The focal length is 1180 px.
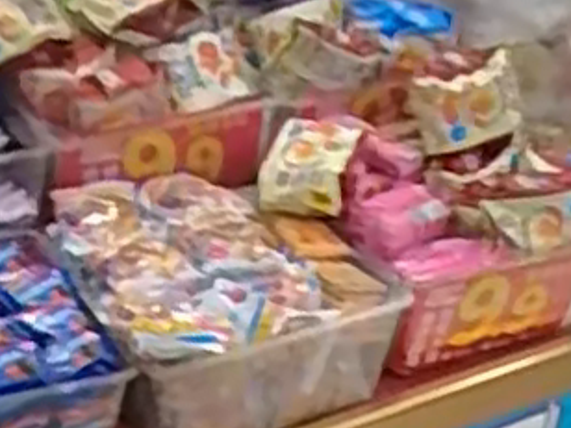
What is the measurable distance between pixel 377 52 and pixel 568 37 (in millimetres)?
324

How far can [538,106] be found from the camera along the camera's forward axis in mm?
1466

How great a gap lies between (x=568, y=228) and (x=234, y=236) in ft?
1.104

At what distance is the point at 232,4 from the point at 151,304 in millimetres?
517

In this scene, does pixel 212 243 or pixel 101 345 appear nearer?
pixel 101 345

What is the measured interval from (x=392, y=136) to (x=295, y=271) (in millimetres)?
230

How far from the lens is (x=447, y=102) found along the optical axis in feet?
4.264

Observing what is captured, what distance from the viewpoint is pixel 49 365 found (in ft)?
3.270

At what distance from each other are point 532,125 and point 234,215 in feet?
1.559

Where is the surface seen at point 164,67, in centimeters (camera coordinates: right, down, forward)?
(-13.0, -15.6, 127.6)

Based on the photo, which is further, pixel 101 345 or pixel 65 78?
pixel 65 78

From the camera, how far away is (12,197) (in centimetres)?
122.2

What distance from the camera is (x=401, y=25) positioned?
1391 mm

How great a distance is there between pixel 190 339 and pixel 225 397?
3.15 inches

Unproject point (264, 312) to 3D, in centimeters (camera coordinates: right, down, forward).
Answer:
(-2.0, 9.1, 109.3)

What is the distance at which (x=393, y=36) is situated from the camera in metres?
1.360

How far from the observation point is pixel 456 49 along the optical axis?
1266mm

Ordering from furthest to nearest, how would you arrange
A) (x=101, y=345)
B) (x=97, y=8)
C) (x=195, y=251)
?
(x=97, y=8)
(x=195, y=251)
(x=101, y=345)

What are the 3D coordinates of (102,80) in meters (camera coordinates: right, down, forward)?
(-0.184, -0.134, 1.199)

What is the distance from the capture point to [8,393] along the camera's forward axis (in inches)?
38.09

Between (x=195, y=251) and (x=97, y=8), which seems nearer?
(x=195, y=251)

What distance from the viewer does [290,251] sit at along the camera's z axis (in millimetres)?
1166

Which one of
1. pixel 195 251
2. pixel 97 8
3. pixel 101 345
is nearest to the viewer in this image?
pixel 101 345
